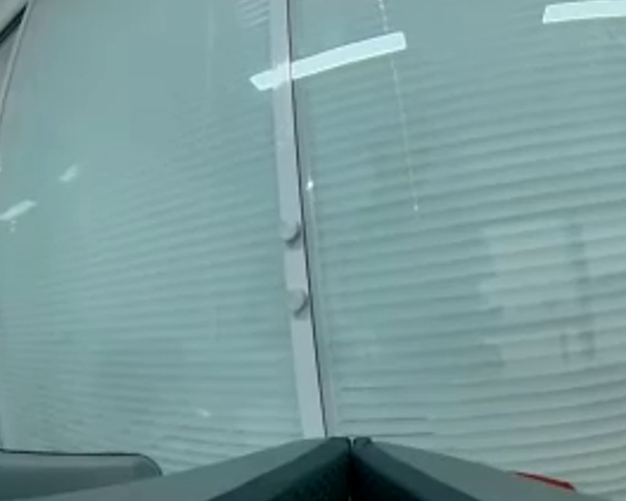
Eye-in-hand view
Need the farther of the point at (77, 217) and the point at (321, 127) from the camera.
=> the point at (77, 217)
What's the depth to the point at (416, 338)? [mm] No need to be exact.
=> 411mm
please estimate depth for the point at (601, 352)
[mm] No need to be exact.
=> 321mm
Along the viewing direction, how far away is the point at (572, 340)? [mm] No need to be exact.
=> 336mm
